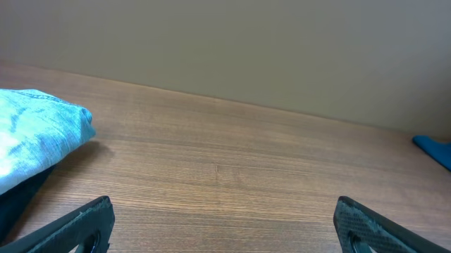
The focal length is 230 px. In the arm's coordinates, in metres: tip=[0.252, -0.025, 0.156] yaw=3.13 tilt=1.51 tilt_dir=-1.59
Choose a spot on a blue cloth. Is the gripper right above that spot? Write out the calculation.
Blue cloth: at (46, 127)
Spot straight below the gripper: below the picture
Gap right in the picture ≈ -0.196 m
Gap up in the picture ≈ 0.166 m
Picture right, in the arm's axes = (cos(yaw), sin(yaw)) = (cos(3.13), sin(3.13)) = (-1.000, 0.012)
Picture up, in the arm's axes = (-sin(yaw), cos(yaw)) = (-0.012, -1.000)
Move = gap right × picture right + gap up × picture up = -0.196 × (-1.000, 0.012) + 0.166 × (-0.012, -1.000) = (0.194, -0.168) m
Target = tip + move = (0.252, -0.025) + (0.194, -0.168) = (0.446, -0.193) m
Distance to move = √(0.194² + (-0.168)²) = 0.257 m
Lined up (within 0.02 m)? 0.257 ≥ 0.02, so no
